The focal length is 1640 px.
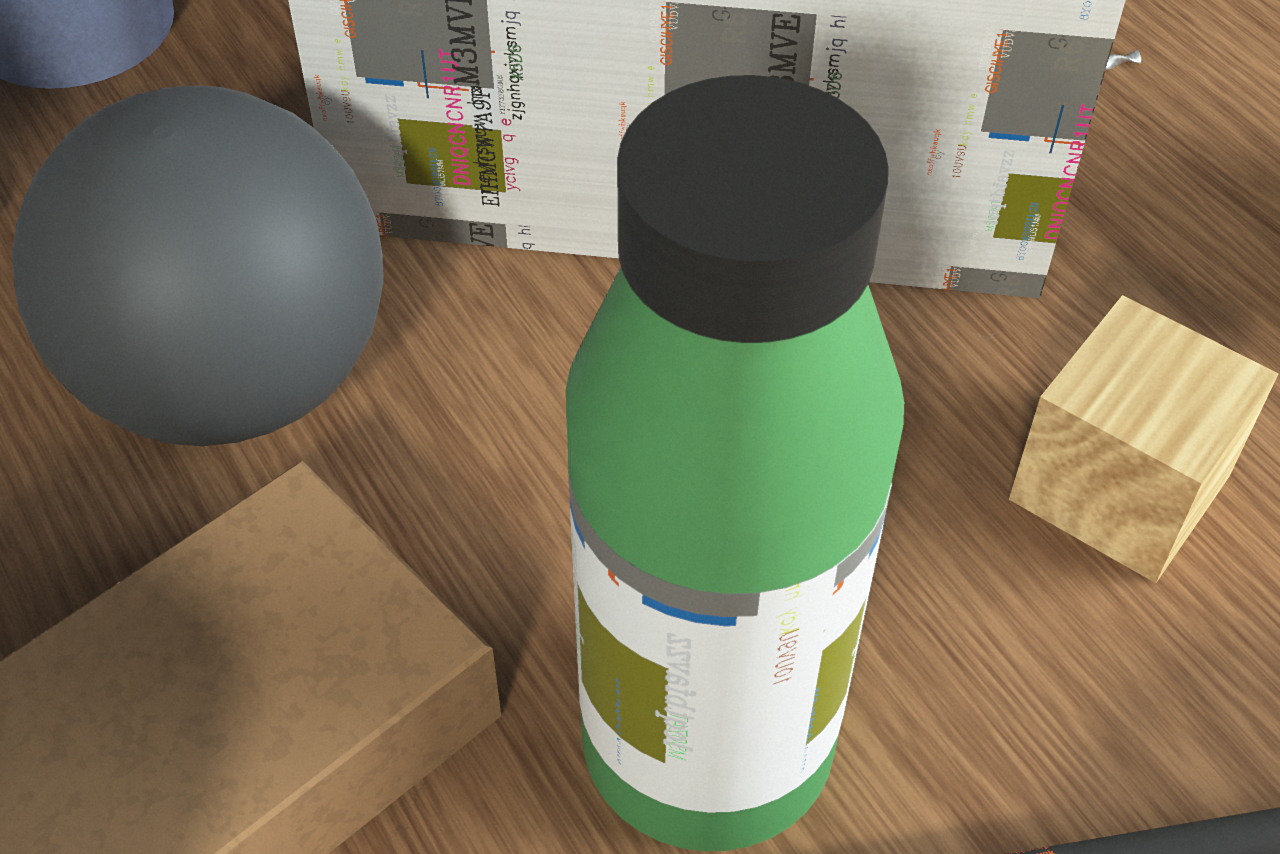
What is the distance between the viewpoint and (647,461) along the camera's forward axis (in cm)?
19.8

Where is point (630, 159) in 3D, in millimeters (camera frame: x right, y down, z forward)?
(-1, -30, 182)

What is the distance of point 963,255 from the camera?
1.120ft

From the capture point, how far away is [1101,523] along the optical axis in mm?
304

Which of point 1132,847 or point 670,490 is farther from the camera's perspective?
point 1132,847

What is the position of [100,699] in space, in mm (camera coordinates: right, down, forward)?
(-86, 43, 261)

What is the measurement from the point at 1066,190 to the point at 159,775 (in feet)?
0.656

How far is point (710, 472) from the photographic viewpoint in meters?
0.195

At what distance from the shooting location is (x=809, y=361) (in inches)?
7.42

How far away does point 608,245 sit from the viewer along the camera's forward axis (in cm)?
35.2

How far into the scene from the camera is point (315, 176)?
290 mm

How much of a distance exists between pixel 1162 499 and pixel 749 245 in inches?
5.68

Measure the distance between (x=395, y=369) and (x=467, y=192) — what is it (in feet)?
0.134

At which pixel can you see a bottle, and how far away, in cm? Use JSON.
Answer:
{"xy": [730, 459], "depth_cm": 19.4}

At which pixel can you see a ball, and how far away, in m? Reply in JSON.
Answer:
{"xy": [197, 265], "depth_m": 0.275}

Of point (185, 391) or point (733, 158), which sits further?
point (185, 391)

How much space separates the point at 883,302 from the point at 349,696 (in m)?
0.148

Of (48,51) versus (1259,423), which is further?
(48,51)

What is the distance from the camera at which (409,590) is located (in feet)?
0.900
